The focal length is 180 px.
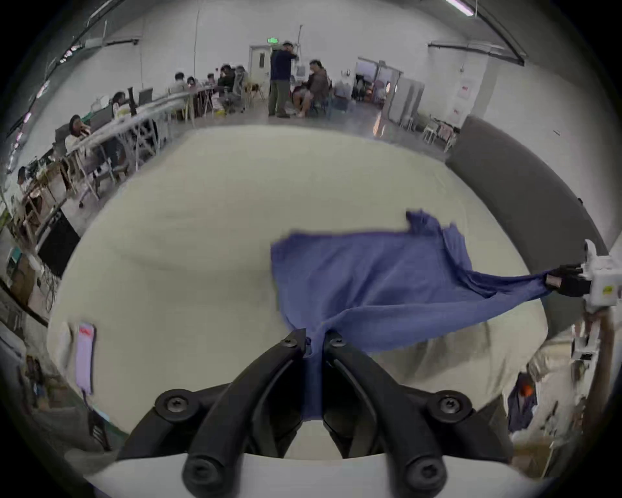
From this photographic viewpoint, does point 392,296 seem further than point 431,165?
No

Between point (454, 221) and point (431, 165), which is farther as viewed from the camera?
point (431, 165)

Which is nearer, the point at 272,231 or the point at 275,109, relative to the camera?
the point at 272,231

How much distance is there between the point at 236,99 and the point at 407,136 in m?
4.382

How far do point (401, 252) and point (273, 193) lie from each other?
393mm

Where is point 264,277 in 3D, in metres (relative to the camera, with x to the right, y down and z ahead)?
(-0.090, 0.053, 0.348)

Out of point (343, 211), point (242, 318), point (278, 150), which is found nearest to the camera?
point (242, 318)

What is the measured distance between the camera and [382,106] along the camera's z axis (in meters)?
5.588

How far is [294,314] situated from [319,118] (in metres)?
4.320

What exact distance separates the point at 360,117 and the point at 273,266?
224.45 inches

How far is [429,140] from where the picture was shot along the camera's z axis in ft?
14.231

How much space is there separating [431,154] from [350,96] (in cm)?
342.1

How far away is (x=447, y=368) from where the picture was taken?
257 mm

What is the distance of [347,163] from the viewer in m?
0.733

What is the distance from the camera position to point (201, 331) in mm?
259

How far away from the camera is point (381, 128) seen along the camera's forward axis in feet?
12.738

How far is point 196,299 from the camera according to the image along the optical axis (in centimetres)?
29.3

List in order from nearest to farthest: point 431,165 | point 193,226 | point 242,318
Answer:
point 242,318 → point 193,226 → point 431,165

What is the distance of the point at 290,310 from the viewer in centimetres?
30.1

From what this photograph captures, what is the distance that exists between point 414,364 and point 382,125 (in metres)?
5.681

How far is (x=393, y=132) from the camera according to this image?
3.857 m

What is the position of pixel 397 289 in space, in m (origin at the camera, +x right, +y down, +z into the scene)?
(0.177, 0.081, 0.349)

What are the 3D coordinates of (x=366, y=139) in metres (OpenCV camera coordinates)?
(0.365, -0.731, 1.057)
